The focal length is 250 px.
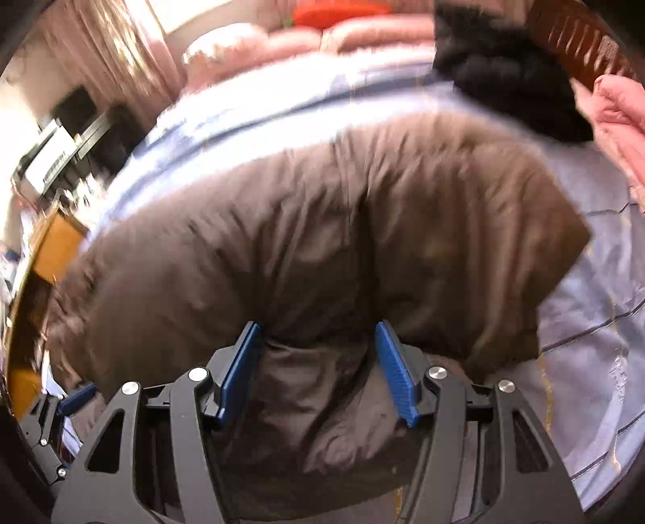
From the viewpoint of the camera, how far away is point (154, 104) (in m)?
1.15

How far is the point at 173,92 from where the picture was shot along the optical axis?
3.821 ft

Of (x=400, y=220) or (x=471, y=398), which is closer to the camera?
(x=471, y=398)

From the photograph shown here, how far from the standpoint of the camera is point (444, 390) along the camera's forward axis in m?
0.06

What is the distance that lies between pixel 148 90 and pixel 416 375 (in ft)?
6.32

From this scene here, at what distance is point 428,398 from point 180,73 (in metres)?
1.93

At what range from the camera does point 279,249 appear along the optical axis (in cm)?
13.6

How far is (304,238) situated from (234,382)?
0.08 m

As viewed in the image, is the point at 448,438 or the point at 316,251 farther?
the point at 316,251

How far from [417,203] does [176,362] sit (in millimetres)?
159

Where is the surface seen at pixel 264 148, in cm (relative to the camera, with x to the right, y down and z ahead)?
(-9.2, -19.2, 37.7)

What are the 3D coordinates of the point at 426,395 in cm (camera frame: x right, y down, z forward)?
(3.5, 4.3, 6.7)

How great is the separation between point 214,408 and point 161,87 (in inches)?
74.46

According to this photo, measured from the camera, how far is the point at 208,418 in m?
0.06

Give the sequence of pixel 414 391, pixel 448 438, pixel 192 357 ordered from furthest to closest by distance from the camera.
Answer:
pixel 192 357 > pixel 414 391 > pixel 448 438

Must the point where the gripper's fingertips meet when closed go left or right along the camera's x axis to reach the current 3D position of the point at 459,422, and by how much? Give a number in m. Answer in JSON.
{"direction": "right", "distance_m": 0.037}

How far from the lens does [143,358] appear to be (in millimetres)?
98

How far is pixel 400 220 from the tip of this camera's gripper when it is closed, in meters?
0.07

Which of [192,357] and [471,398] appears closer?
[471,398]

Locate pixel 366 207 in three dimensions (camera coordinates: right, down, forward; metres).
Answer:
(0.026, -0.031, 0.135)

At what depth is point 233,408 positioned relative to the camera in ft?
0.23

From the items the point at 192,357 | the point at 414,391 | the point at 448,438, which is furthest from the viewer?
the point at 192,357

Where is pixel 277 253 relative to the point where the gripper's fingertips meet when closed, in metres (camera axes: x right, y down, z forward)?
(-0.025, -0.042, 0.006)

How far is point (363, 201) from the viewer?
0.13 meters

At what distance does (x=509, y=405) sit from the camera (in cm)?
5.1
